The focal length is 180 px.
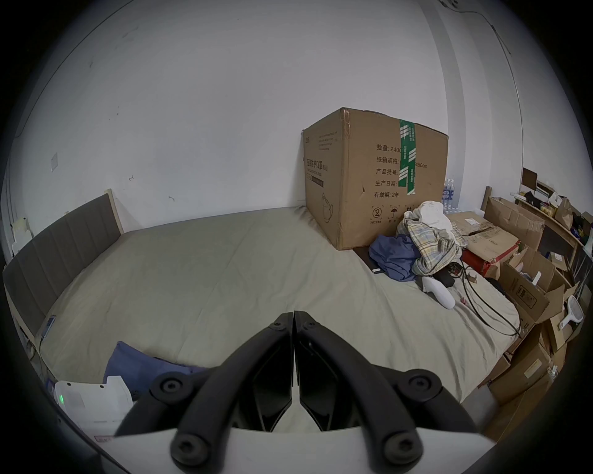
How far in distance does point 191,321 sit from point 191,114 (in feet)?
3.733

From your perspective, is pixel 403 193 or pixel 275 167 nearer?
pixel 403 193

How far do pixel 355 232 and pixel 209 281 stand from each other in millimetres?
534

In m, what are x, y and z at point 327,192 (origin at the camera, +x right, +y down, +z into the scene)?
(0.125, -0.187, 0.698)

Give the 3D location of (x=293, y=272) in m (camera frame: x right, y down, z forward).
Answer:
(-0.010, 0.108, 0.536)

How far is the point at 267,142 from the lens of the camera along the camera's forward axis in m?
0.972

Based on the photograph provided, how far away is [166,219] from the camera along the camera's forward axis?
3.418 feet

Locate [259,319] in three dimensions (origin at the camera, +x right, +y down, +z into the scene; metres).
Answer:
(-0.087, 0.192, 0.379)

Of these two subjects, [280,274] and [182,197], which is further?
[182,197]

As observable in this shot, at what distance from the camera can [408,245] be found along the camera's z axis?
478 millimetres

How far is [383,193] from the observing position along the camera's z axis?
567mm

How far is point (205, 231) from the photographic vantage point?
84.8 centimetres

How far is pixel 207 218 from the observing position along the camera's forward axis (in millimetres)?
1044

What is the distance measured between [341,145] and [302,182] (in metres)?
0.644

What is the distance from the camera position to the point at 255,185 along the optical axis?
108.2cm

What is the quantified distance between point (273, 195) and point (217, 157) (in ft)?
1.445

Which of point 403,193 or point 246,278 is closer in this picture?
point 246,278

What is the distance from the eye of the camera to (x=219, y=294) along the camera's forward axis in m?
0.450

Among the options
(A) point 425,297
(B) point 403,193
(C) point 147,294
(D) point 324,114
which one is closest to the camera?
(A) point 425,297

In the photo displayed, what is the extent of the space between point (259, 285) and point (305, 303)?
14.7cm

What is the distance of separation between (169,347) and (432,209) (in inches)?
35.08

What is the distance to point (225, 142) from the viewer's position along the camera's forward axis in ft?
3.018

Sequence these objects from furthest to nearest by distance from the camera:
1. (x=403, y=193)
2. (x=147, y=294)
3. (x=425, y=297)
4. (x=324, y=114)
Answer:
(x=324, y=114)
(x=403, y=193)
(x=147, y=294)
(x=425, y=297)
